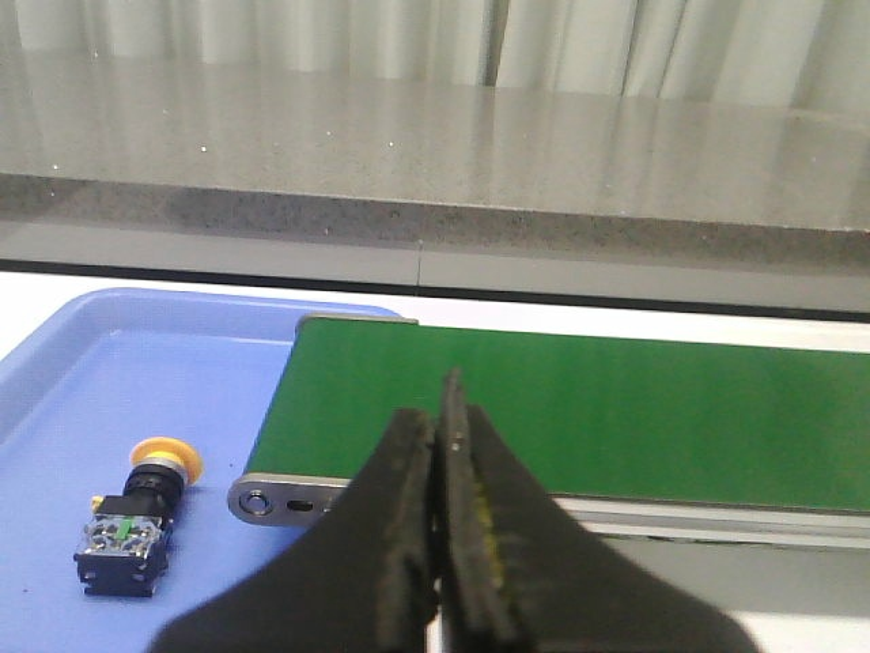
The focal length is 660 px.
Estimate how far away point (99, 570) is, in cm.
31.5
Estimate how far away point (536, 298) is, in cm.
63.3
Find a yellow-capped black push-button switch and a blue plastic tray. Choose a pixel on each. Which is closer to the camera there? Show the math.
Yellow-capped black push-button switch: pixel (133, 516), depth ≈ 33.1 cm
Blue plastic tray: pixel (82, 382), depth ≈ 47.0 cm
Depths: 33.1 < 47.0
Answer: yellow-capped black push-button switch
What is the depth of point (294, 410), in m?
0.360
